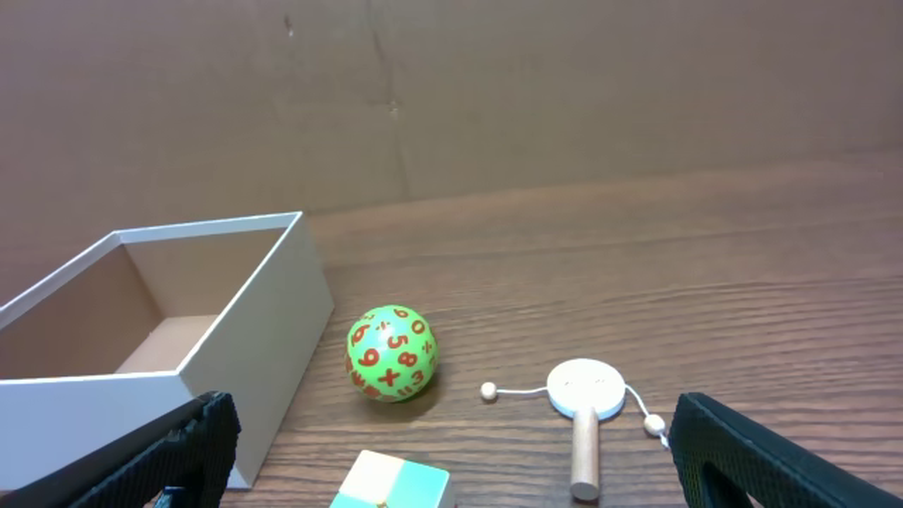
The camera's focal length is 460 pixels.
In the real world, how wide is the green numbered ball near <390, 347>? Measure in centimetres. 6.2
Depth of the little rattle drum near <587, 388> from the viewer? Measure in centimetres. 30.3
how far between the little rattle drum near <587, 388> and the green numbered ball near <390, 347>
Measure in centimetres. 13.3
